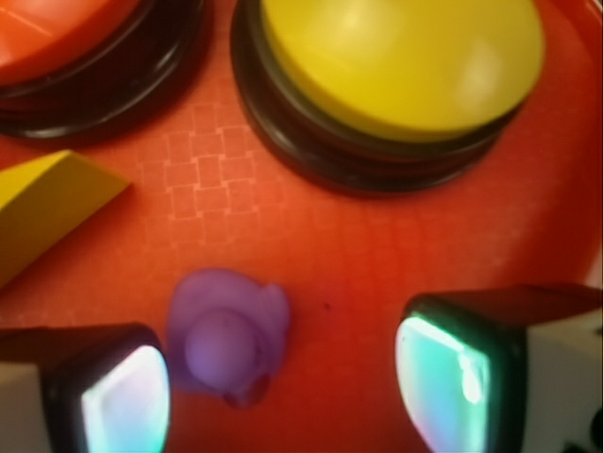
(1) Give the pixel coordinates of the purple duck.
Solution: (226,336)
